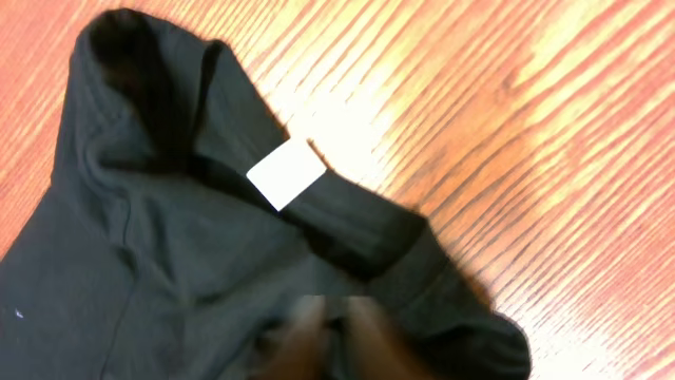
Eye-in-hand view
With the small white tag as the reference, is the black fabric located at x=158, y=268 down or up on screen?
Down.
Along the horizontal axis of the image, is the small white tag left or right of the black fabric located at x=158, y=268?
Right.
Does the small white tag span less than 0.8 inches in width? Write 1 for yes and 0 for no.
0
